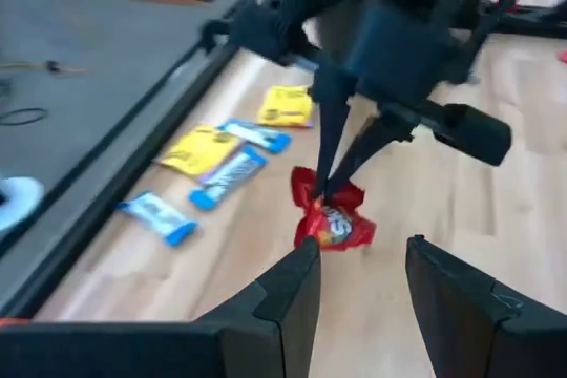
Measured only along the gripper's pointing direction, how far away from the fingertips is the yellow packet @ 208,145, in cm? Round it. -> 32 cm
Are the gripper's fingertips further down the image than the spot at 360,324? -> No
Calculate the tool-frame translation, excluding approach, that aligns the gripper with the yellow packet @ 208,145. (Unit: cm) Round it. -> Left 17 cm and down 3 cm
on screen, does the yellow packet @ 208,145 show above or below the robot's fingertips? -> Above
